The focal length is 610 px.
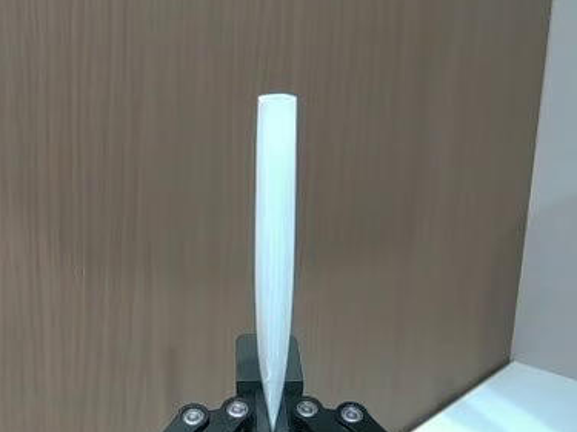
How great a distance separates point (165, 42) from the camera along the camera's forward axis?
10.96 inches

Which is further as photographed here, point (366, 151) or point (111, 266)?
point (366, 151)

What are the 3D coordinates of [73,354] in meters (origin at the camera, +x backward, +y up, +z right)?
(-0.269, -0.063, -0.098)

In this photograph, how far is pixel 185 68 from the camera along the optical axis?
290 millimetres

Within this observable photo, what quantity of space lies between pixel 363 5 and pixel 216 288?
0.201m

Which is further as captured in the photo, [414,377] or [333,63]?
[414,377]

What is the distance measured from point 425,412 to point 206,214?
0.366m

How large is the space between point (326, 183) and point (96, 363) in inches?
7.21

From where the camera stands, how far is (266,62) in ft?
1.087

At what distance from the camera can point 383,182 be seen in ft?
1.452

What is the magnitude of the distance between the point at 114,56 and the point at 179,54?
0.116 ft

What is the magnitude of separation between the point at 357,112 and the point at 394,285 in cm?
14.9

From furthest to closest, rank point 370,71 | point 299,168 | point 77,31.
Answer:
point 370,71 → point 299,168 → point 77,31

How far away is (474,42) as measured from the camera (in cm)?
51.6

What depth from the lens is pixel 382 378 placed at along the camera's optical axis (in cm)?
49.7

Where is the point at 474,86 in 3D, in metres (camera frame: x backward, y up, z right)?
(-0.530, 0.110, 0.158)

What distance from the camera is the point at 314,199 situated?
38.3 centimetres

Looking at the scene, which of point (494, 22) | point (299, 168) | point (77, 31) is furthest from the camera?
point (494, 22)

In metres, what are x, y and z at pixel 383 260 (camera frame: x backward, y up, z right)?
(-0.462, -0.034, 0.071)

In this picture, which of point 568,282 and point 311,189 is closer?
point 311,189

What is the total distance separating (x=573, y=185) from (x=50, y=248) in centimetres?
57.6

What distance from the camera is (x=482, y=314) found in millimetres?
633

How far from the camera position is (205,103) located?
30.3 cm
